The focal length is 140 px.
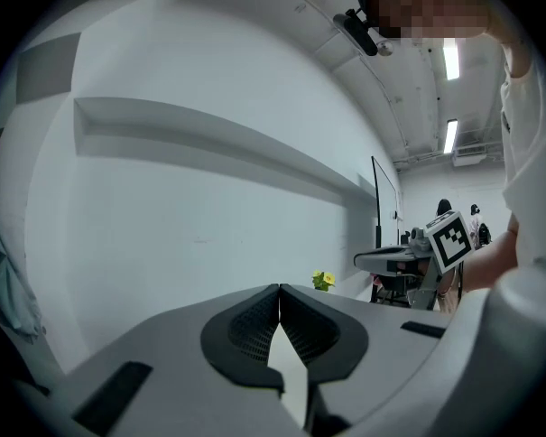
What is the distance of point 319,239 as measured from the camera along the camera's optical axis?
0.900 m

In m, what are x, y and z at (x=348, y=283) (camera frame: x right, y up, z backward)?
(0.734, -0.636, -1.155)

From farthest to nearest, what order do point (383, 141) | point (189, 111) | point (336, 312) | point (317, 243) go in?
point (383, 141)
point (317, 243)
point (189, 111)
point (336, 312)

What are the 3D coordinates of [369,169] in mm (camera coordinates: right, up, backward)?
(1086, 551, -1281)

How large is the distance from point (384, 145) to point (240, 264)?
374.4 centimetres

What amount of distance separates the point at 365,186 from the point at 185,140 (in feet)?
4.530

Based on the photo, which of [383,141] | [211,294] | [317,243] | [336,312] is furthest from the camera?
[383,141]

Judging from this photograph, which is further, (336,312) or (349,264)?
(349,264)

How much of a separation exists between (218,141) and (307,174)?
0.571 m

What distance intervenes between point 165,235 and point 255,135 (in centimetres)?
51.6

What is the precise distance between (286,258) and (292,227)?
0.571ft

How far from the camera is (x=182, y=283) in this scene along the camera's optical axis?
0.439 m

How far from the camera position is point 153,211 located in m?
0.398

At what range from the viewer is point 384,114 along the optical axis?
1618mm

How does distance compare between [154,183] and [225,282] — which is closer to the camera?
[154,183]

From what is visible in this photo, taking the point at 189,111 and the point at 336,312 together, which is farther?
the point at 189,111

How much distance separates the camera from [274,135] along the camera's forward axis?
20.51 inches

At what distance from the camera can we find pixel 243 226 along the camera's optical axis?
23.42 inches

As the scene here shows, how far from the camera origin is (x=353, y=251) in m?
1.208

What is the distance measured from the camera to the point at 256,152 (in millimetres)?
623

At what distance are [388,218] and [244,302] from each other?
1515 millimetres

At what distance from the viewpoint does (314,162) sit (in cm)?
68.9

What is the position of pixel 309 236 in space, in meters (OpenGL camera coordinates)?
(0.227, -0.112, -0.838)
